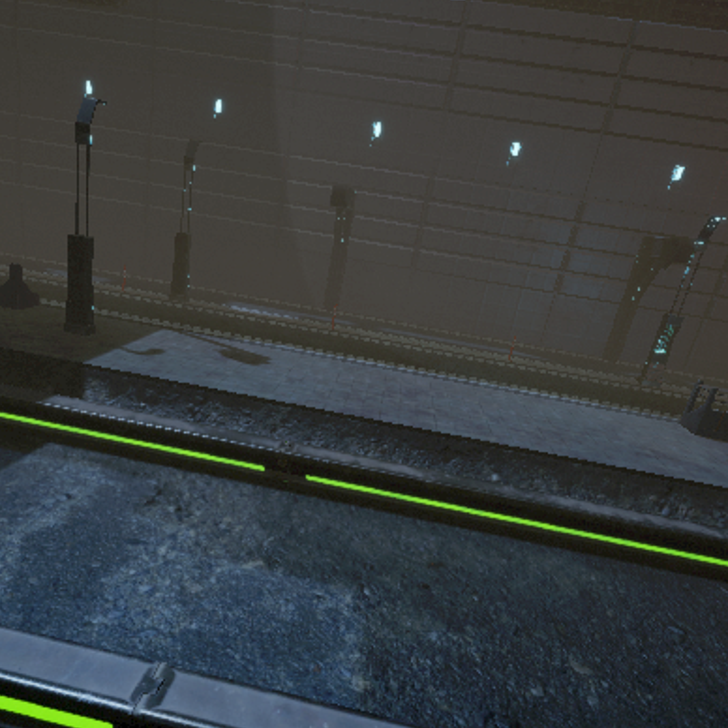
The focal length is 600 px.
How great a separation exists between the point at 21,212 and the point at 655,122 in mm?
26724

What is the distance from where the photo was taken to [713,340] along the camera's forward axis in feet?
88.3

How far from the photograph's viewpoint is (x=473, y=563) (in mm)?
9942

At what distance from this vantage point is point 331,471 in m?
11.5

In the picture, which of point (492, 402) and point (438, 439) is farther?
point (492, 402)

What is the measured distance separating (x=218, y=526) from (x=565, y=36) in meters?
23.1

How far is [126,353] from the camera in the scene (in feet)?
48.1

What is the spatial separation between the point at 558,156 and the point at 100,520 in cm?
2296

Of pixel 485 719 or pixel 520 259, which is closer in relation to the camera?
pixel 485 719

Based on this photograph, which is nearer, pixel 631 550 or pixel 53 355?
pixel 631 550

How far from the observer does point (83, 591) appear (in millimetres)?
7196

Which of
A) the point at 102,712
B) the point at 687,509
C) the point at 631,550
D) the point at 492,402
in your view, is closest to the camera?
the point at 102,712

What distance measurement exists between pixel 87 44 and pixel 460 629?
27455mm

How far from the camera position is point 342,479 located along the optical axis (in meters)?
11.5

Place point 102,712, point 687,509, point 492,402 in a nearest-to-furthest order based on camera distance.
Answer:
point 102,712, point 687,509, point 492,402

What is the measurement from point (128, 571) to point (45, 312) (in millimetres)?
12269

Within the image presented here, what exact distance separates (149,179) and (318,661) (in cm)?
2498

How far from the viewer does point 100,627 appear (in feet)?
21.7

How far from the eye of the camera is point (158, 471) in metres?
11.0

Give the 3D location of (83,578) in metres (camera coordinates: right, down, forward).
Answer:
(-3.81, 2.91, 7.46)

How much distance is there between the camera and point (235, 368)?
15088mm

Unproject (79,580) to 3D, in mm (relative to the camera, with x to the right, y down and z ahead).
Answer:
(-3834, 2918, 7398)

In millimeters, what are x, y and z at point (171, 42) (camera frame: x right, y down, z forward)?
(-7886, -12655, 25610)
